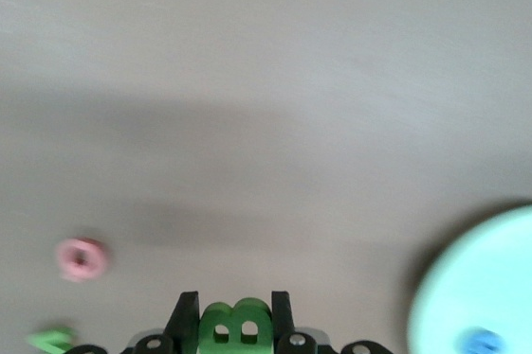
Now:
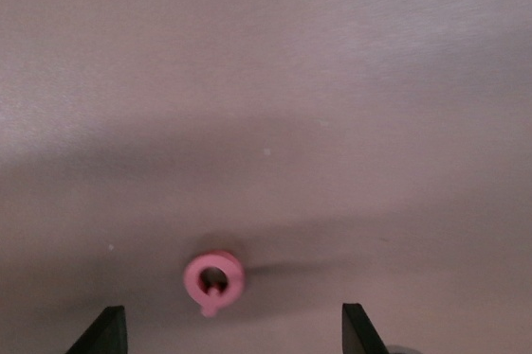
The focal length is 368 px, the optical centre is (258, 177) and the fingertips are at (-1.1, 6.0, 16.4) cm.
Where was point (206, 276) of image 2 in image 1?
[73, 253]
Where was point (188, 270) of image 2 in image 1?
[62, 245]
